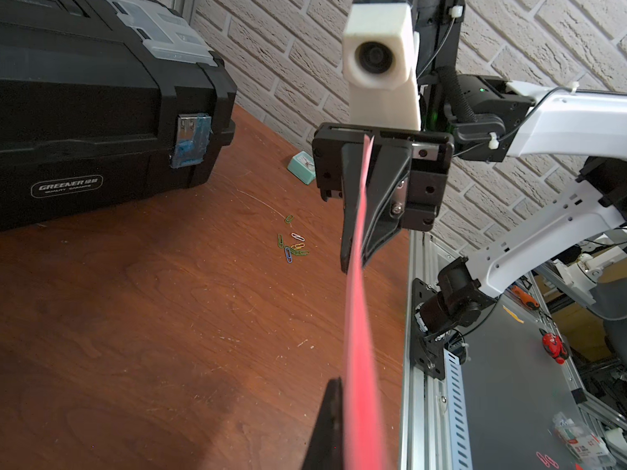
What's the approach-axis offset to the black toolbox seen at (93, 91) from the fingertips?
0.219 m along the approach axis.
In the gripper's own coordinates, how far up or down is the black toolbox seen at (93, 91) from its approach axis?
It's 0.076 m up.
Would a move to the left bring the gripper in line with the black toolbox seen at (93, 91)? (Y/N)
Y.
